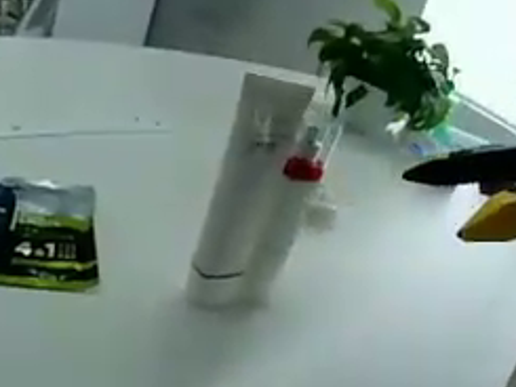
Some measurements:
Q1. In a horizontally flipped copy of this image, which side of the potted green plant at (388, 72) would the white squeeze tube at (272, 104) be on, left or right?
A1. Right

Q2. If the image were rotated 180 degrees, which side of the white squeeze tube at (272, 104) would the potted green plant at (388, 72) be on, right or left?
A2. Left

